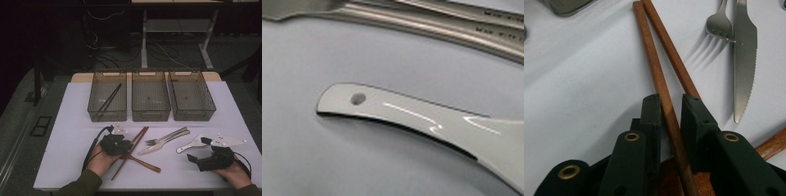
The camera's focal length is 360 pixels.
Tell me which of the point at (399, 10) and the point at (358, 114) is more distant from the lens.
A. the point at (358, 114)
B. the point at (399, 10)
B
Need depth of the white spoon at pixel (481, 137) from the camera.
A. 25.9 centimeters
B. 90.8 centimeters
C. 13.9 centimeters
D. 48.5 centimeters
C
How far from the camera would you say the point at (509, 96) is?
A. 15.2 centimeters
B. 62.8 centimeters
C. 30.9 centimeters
A
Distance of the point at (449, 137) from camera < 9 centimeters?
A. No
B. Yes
A
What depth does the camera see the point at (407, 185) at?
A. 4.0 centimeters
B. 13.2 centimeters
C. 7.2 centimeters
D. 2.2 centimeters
B
